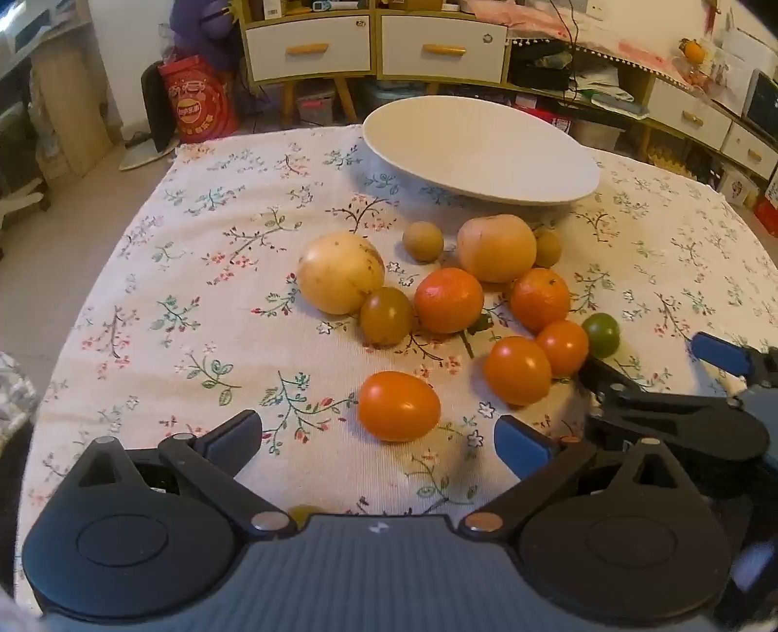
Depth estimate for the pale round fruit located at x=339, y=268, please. Somewhere near 0.192 m.
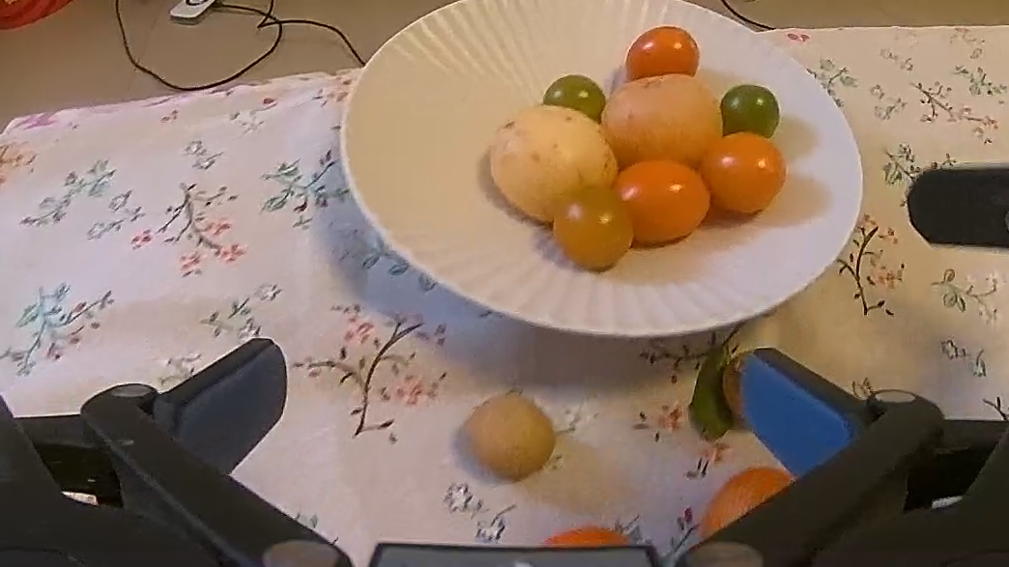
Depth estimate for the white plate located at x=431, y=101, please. Somewhere near 0.311 m.
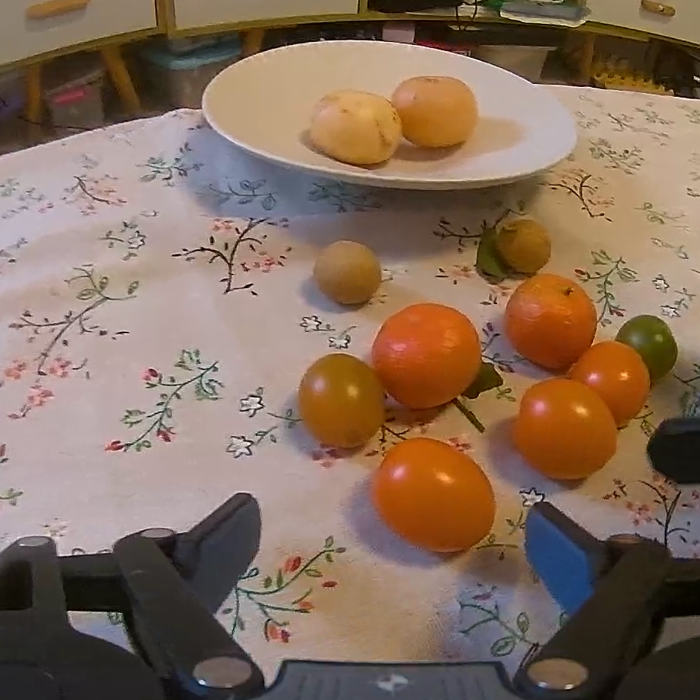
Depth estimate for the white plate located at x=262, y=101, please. Somewhere near 0.306 m.
